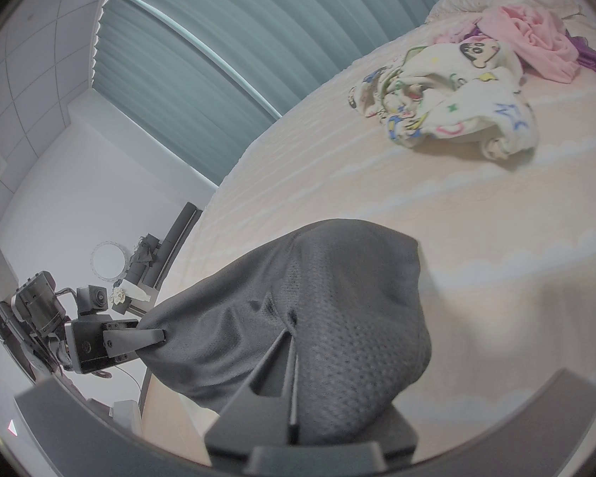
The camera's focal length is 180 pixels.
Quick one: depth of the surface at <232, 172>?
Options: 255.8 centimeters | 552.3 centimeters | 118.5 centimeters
118.5 centimeters
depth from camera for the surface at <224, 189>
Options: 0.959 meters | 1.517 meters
0.959 meters
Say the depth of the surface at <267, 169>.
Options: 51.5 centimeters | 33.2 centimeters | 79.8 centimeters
51.5 centimeters
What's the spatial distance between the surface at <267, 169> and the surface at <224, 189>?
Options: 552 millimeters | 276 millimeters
552 millimeters
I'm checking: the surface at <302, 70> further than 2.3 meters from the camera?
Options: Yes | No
No
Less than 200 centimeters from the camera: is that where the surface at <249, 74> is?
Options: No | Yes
Yes
